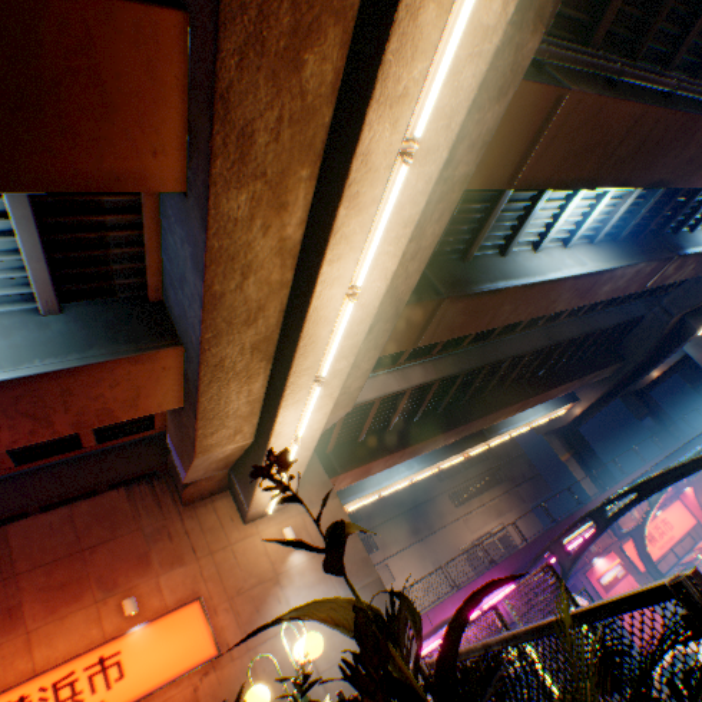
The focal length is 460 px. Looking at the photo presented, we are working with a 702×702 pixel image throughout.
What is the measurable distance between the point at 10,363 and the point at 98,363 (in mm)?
1208

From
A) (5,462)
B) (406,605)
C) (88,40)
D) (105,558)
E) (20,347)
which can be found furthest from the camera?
(105,558)

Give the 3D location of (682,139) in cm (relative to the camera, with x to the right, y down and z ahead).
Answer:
(890, -561, 1199)

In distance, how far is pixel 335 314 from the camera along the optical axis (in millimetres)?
8055

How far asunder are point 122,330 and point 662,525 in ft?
95.4

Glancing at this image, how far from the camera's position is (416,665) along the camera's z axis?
6.79 ft

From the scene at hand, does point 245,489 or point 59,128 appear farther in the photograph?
point 245,489

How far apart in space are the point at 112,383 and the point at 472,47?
7.98 meters

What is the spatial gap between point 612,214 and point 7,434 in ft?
62.0

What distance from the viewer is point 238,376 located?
9.25 m

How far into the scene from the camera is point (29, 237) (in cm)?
760

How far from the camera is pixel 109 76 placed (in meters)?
5.38

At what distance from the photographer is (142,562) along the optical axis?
1330 centimetres

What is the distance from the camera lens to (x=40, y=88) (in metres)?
5.20

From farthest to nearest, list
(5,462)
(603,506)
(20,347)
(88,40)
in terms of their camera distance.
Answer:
(603,506) → (5,462) → (20,347) → (88,40)

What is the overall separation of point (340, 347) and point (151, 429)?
754 centimetres

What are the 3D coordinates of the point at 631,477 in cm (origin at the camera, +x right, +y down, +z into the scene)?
(1745, 792, 2650)

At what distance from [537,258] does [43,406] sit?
1437cm

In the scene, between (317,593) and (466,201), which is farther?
(317,593)

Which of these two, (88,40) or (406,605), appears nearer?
(406,605)

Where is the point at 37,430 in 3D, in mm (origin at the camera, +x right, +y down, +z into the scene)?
(-5818, 1544, 9073)

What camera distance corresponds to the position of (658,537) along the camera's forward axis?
2371cm

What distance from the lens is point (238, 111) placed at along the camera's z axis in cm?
536
